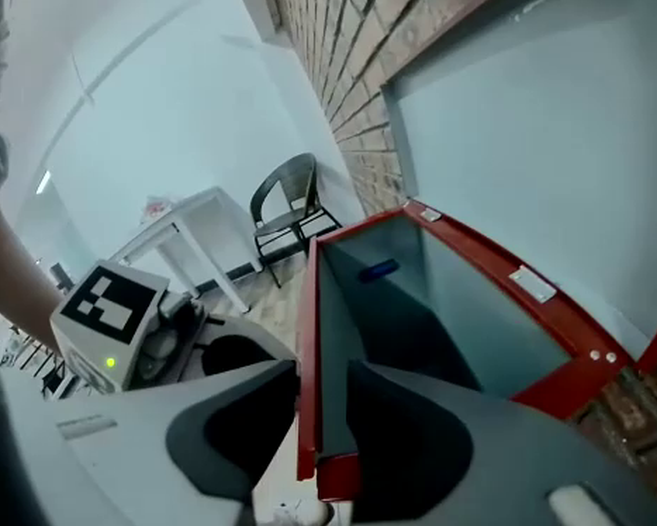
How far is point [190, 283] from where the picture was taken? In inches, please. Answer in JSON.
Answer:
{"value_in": 70.7}
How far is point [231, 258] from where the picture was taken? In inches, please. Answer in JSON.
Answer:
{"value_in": 66.7}
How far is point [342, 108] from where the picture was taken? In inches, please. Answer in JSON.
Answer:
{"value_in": 25.7}
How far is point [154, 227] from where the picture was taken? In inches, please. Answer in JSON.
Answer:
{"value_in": 38.3}
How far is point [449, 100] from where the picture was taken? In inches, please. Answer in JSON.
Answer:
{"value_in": 7.1}
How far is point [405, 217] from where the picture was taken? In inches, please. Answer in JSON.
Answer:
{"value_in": 13.4}
